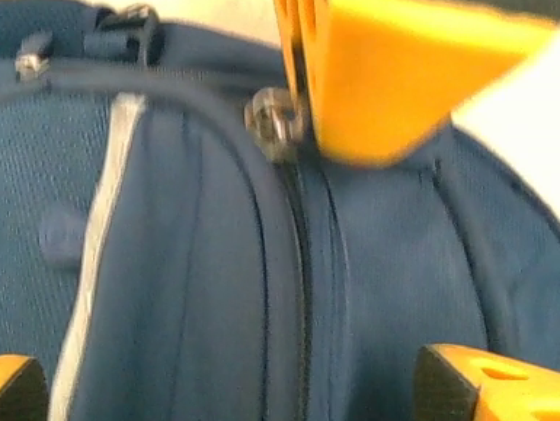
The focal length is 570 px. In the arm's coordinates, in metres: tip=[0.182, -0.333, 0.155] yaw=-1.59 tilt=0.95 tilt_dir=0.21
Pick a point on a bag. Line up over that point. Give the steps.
Bag: at (29, 176)
Where the gripper would land: (333, 414)
Error right in the picture ≈ -0.062 m
Error up in the picture ≈ 0.055 m
Picture right, in the arm's axes = (cos(yaw), sin(yaw)) = (cos(-1.59), sin(-1.59)) = (-0.019, -1.000)
Picture up, in the arm's axes = (-sin(yaw), cos(yaw)) = (1.000, -0.019)
Move = error right · picture right + error up · picture up = -0.062 · (-0.019, -1.000) + 0.055 · (1.000, -0.019) = (0.056, 0.061) m
New position = tip + move = (0.182, -0.333) + (0.056, 0.061) = (0.238, -0.272) m
Distance to move = √(0.056² + 0.061²) = 0.083 m
Lined up before the move (within 0.02 m)? 0.083 ≥ 0.02, so no
